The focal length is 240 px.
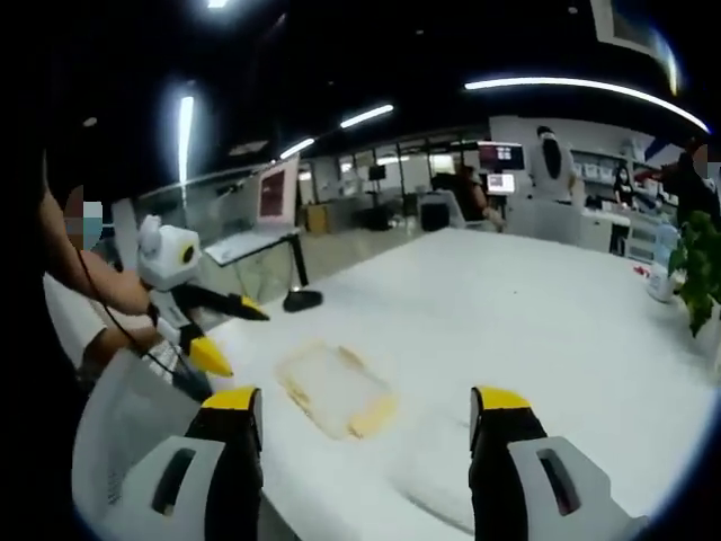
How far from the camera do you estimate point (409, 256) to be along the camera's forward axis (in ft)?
2.71

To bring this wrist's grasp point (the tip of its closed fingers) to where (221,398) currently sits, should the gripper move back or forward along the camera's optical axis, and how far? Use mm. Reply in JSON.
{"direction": "back", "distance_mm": 46}

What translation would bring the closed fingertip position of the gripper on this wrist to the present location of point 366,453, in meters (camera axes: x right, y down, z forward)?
(-0.009, 0.136, 0.080)

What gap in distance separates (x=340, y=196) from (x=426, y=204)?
2197 millimetres

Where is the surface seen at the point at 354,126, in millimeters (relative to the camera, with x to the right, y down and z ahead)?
(-230, -3412, 4611)

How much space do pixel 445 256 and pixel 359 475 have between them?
28.06 inches

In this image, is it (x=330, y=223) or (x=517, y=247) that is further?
(x=330, y=223)

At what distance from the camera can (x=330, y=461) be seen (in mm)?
201

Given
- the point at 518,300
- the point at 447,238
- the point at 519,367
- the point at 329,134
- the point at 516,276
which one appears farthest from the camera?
the point at 329,134

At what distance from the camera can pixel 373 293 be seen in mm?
582

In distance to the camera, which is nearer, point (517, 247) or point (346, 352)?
point (346, 352)

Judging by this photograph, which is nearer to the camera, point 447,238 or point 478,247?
point 478,247

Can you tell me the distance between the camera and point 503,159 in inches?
104.29

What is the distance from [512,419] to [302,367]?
0.34 metres

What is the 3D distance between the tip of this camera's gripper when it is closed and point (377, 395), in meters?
0.19

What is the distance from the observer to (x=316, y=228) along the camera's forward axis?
489.1 cm

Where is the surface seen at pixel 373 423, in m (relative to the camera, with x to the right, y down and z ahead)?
(0.011, 0.172, 0.244)

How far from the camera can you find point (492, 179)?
2.82 metres

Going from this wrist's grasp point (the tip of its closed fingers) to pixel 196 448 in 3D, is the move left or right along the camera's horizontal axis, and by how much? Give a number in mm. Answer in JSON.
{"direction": "left", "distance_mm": 67}

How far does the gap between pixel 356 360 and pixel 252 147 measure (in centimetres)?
542.8

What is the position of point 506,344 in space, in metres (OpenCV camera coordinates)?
(0.236, 0.111, 0.336)

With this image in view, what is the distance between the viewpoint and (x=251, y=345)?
1.378 feet

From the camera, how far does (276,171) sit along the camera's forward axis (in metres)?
0.72

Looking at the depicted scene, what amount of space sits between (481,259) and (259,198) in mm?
837

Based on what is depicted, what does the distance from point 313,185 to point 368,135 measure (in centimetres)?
169.7

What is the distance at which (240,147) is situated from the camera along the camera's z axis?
408.5cm

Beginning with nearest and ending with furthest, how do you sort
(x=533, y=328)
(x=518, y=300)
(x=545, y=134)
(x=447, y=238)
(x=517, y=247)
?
(x=533, y=328), (x=518, y=300), (x=517, y=247), (x=447, y=238), (x=545, y=134)
